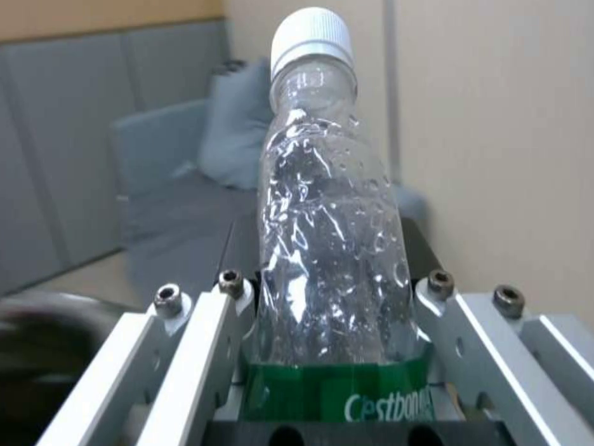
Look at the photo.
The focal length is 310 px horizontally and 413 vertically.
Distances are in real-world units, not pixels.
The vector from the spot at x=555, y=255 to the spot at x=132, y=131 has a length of 1.77 meters.
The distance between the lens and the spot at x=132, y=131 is 1.63 meters.
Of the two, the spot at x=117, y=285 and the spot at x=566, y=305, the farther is the spot at x=117, y=285.
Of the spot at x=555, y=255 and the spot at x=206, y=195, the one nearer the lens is the spot at x=555, y=255.
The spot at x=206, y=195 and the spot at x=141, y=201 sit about 0.32 meters from each other.
